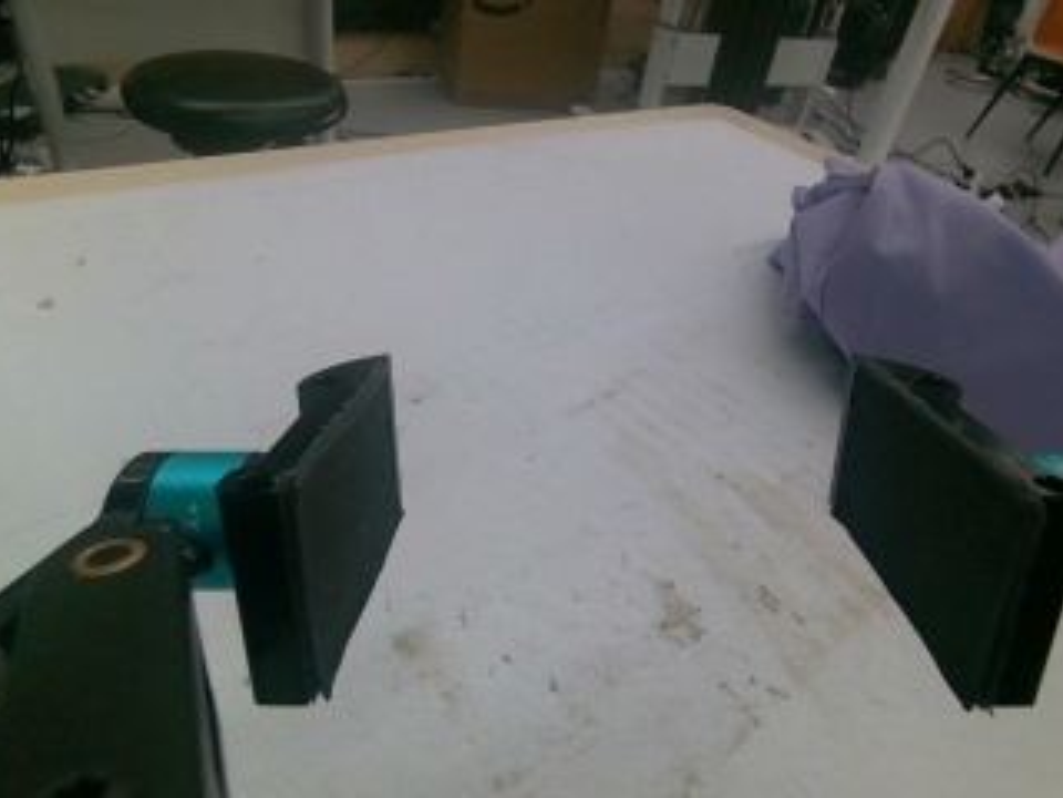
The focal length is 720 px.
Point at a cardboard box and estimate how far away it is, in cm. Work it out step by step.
Location: (523, 44)
Edges: (443, 53), (599, 53)
Size in pixels = 599 − 443 = 156 px
Actual size ≈ 54.4 cm
Depth = focal length × actual size / size in pixels = 720 × 54.4 / 156 = 251.1 cm
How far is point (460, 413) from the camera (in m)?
0.262
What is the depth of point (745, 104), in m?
1.381
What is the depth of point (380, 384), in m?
0.098
